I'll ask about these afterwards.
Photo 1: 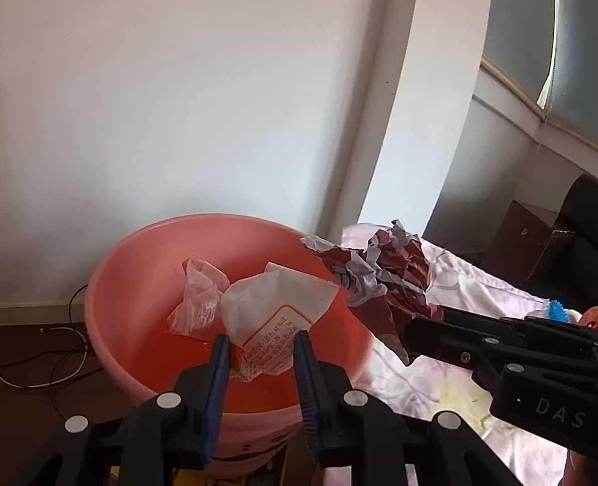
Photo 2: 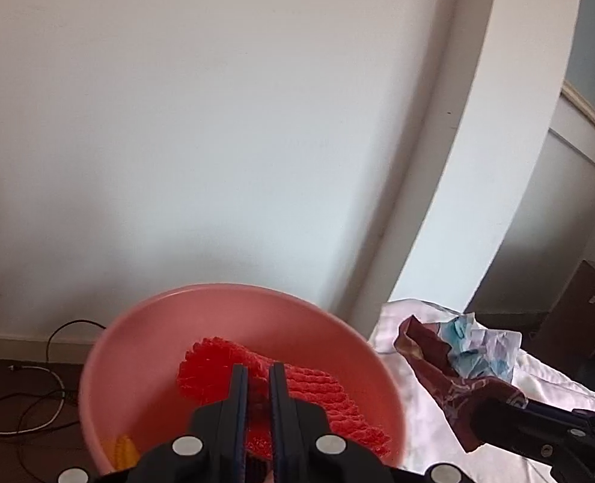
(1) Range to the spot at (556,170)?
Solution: 43.2 inches.
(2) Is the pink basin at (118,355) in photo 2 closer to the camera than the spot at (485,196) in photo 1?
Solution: Yes.
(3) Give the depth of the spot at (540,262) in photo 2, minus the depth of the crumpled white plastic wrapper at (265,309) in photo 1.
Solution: 48.2 inches.
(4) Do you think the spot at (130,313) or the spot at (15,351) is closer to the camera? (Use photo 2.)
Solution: The spot at (130,313).
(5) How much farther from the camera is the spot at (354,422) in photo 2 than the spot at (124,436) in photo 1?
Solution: 2.9 inches.
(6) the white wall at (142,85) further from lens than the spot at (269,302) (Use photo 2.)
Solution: Yes.
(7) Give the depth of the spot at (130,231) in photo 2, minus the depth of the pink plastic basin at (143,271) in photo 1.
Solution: 14.9 inches.
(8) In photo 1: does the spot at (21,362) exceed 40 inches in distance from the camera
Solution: No.
